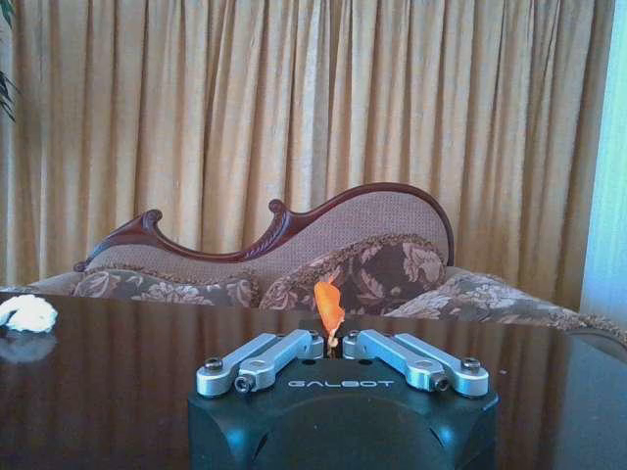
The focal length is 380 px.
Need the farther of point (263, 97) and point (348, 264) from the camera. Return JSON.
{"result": "point (263, 97)"}

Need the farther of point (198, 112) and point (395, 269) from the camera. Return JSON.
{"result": "point (198, 112)"}

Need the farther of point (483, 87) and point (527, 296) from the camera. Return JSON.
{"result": "point (483, 87)"}

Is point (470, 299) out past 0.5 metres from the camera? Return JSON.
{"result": true}

